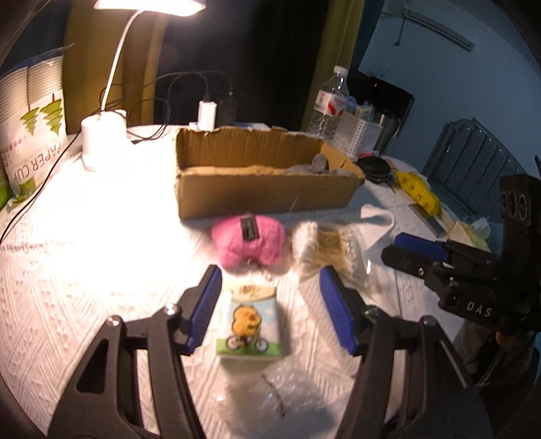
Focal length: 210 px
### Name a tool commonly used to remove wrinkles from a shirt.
A clothes iron

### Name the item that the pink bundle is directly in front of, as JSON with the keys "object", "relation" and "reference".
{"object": "pink bundle", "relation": "in front of", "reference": "cardboard box"}

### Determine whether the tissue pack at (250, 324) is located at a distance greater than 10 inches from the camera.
Nope.

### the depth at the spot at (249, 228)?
7.9 inches.

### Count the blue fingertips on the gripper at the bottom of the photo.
Two blue fingertips

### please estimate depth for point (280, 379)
4.0 inches.

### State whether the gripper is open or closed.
The gripper is open.

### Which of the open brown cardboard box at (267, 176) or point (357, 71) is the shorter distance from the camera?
The open brown cardboard box at (267, 176).

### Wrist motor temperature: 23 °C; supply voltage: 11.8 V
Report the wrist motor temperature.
The wrist motor temperature is 23 °C.

